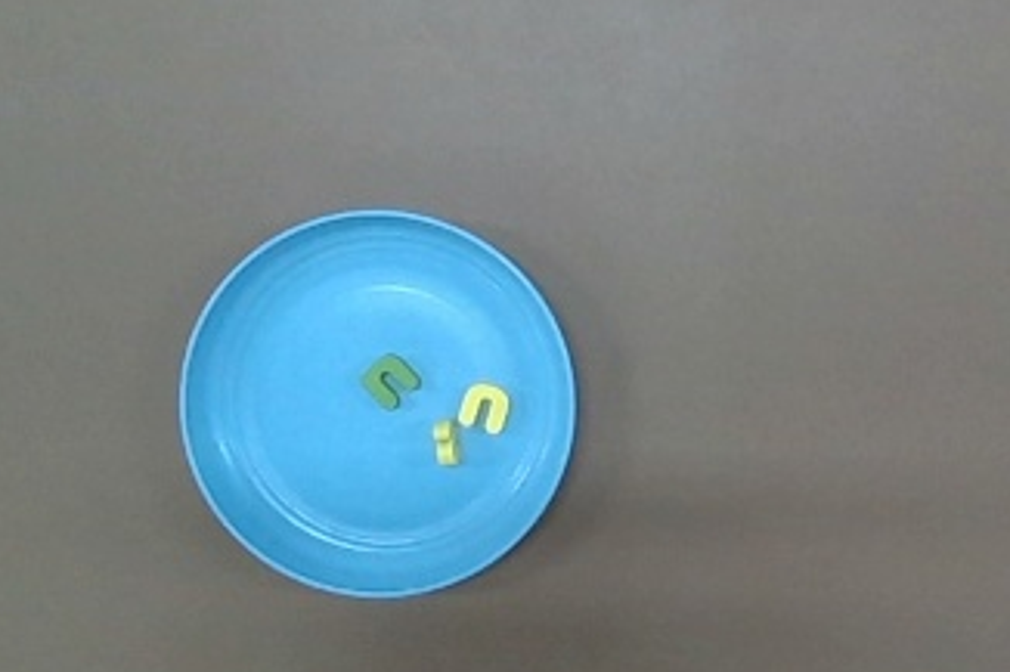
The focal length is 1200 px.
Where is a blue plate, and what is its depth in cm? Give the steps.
Pixel: (329, 481)
Edges: (181, 404), (574, 404)
Size in the image = 574 − 181 = 393 px
Actual size ≈ 19.8 cm
Distance = focal length × actual size / size in the image = 1200 × 19.8 / 393 = 60.5 cm
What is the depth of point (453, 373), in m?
0.623
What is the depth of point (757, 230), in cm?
63.6
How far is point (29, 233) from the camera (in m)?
0.615
